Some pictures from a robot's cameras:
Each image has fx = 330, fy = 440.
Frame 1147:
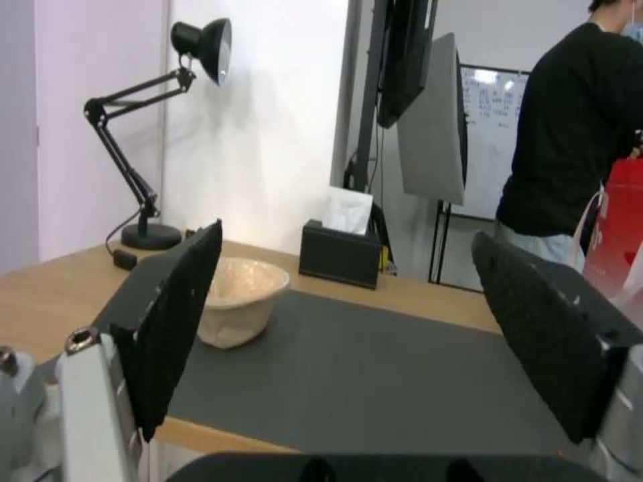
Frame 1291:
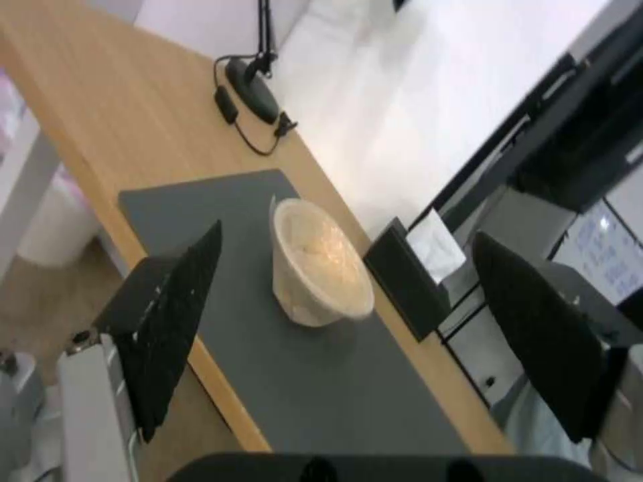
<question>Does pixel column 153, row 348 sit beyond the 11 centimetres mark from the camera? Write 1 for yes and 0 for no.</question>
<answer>0</answer>
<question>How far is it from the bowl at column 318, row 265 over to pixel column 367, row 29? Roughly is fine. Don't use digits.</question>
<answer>fifty-nine centimetres</answer>
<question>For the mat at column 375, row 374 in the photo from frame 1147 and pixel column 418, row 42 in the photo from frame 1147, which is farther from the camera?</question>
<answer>pixel column 418, row 42 in the photo from frame 1147</answer>
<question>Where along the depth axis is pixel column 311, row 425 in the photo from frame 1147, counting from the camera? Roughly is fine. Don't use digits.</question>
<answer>thirty-eight centimetres</answer>
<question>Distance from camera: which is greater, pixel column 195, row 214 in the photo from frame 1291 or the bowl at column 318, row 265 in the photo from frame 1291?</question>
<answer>the bowl at column 318, row 265 in the photo from frame 1291</answer>
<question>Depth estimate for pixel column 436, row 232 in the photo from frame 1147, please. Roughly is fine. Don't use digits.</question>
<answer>two hundred eighty centimetres</answer>
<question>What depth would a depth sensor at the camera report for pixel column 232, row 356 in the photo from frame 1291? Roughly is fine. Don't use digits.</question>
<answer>thirty-two centimetres</answer>
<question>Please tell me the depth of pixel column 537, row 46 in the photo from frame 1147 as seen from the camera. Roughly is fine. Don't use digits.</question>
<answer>two hundred sixty-two centimetres</answer>
